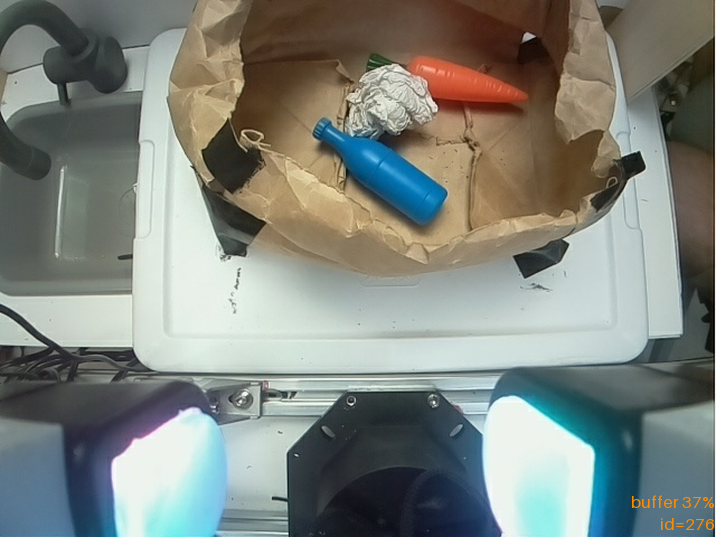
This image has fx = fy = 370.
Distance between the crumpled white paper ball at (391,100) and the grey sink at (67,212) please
304 millimetres
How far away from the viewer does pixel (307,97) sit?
303 millimetres
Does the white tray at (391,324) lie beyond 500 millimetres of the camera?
no
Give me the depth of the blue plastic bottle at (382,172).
274 millimetres
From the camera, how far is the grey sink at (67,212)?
327 millimetres
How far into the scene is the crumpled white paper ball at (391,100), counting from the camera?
260 millimetres
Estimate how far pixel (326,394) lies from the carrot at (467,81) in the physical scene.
266 millimetres
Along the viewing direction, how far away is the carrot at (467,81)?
278 millimetres
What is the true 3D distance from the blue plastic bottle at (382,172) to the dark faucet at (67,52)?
293 millimetres
